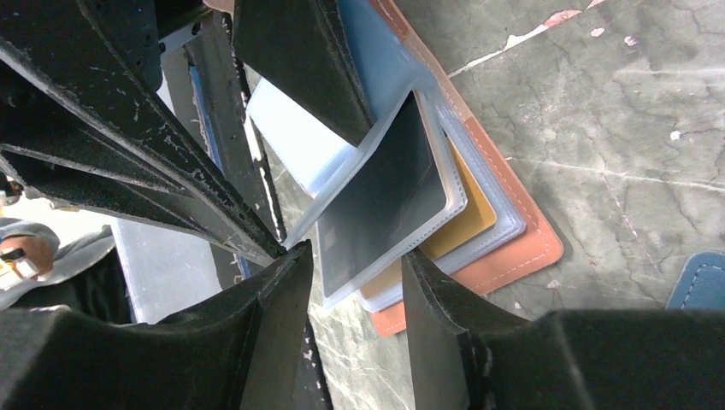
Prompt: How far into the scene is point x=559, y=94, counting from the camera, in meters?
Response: around 0.117 meters

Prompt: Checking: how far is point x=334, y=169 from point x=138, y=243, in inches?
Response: around 19.0 inches

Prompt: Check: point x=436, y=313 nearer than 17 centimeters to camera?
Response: yes

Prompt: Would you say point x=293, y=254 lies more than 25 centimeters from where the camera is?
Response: no

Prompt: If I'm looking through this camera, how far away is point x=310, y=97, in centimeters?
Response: around 15.7 centimeters

